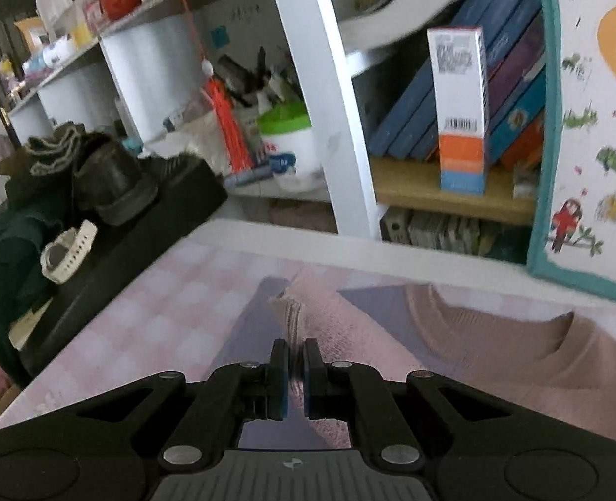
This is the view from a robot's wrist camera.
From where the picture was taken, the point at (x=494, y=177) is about 0.319 meters away.
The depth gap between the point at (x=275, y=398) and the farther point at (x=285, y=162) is 0.345 meters.
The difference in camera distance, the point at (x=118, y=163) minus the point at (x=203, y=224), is -0.093 meters.
